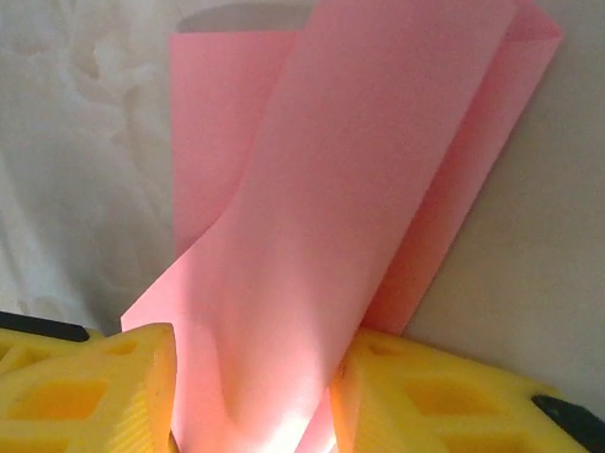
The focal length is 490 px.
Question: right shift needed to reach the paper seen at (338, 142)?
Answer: Yes.

